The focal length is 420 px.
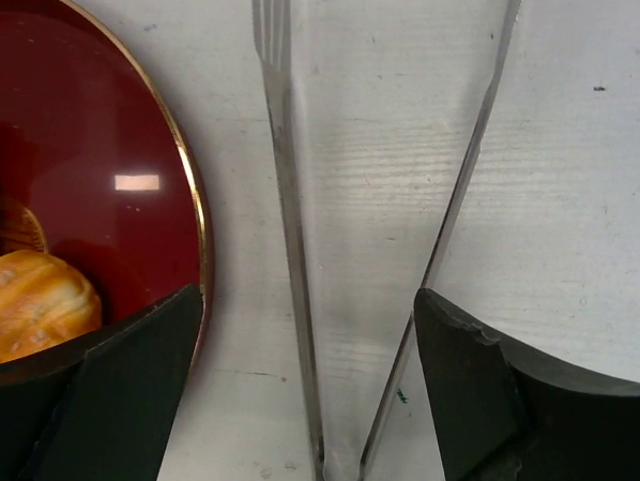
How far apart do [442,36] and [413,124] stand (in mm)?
42

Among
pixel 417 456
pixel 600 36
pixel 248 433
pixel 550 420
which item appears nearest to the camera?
pixel 550 420

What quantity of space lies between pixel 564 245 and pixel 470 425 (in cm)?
12.4

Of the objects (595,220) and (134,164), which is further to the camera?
(134,164)

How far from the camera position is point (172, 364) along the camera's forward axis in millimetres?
125

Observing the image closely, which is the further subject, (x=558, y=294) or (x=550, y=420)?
(x=558, y=294)

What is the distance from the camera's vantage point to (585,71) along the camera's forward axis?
0.594 feet

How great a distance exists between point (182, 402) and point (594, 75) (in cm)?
26.3

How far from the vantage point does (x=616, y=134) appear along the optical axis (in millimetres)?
179

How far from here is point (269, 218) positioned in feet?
0.716

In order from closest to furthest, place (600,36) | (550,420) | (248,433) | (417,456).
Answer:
(550,420), (600,36), (417,456), (248,433)

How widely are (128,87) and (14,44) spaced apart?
8.2 cm

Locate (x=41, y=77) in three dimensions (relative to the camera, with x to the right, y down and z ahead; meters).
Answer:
(-0.160, -0.093, 0.242)

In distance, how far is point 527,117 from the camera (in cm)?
18.7

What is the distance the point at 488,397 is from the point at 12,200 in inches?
11.07

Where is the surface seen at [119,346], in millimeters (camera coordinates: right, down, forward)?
(-45, 24, 93)

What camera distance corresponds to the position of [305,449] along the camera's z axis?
0.220 meters

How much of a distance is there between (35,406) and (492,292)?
180 millimetres

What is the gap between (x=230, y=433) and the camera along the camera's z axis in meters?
0.230

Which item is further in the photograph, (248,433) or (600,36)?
(248,433)

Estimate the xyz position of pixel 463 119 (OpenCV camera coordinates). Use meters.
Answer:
(0.067, -0.056, 0.194)

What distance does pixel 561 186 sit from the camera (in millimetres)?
185

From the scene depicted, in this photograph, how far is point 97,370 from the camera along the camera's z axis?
84mm
